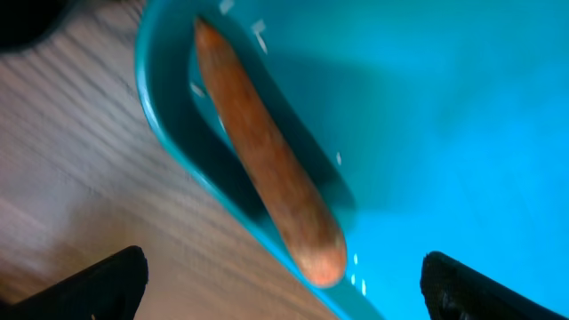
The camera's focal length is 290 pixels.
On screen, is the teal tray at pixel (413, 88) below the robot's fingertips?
No.
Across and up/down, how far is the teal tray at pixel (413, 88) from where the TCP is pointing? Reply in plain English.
Needs 54 millimeters right and 47 millimeters up to point at the teal tray.
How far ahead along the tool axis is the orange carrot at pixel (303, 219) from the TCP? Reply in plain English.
28 millimeters ahead.
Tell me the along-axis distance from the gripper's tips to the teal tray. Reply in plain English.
The teal tray: 50 millimeters.
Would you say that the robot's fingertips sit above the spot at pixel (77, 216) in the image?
No.
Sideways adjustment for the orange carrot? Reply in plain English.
Roughly 9 millimeters right.
